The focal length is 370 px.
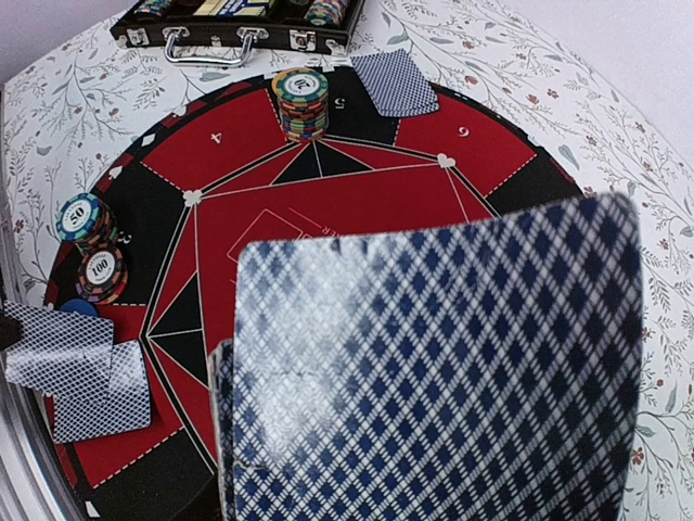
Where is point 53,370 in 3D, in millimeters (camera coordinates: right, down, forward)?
(-208, 79, 194)

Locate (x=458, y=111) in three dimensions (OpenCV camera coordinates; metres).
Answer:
(0.104, -0.140, 0.324)

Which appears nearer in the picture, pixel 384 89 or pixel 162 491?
pixel 162 491

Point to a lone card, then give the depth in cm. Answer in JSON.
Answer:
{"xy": [396, 81], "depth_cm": 33.0}

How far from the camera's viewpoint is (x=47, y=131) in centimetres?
29.5

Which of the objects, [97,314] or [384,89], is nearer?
[97,314]

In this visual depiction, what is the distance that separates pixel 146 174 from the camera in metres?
0.274

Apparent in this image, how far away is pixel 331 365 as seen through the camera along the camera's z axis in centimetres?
5.0

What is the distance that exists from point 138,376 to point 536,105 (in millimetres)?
444

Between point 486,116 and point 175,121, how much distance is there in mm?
296

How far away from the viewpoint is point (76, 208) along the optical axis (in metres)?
0.220

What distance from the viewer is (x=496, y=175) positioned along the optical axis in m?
0.295

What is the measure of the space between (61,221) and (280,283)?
25.9 cm

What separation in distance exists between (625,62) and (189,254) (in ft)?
1.855

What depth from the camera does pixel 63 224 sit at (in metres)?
0.214

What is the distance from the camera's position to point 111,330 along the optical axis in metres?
0.215

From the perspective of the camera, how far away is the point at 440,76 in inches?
13.70

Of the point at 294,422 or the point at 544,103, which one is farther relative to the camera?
the point at 544,103
